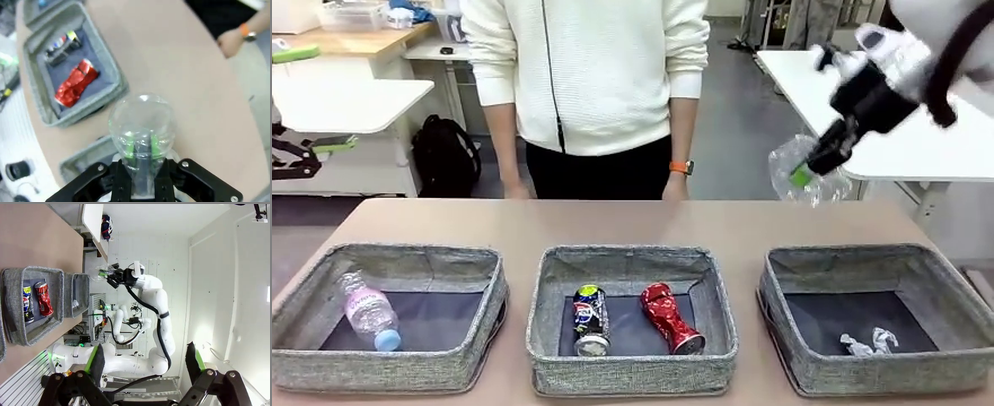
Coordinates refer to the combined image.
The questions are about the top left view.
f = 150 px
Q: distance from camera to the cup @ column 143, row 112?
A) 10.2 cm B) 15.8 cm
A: A
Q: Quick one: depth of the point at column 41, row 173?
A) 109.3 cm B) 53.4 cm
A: B
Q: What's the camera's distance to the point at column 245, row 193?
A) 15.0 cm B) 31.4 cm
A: B
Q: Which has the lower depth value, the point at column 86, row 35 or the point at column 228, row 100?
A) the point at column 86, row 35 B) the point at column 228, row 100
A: B
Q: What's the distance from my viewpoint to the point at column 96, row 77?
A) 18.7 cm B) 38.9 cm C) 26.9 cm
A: B
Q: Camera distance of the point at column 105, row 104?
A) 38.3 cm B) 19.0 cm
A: A
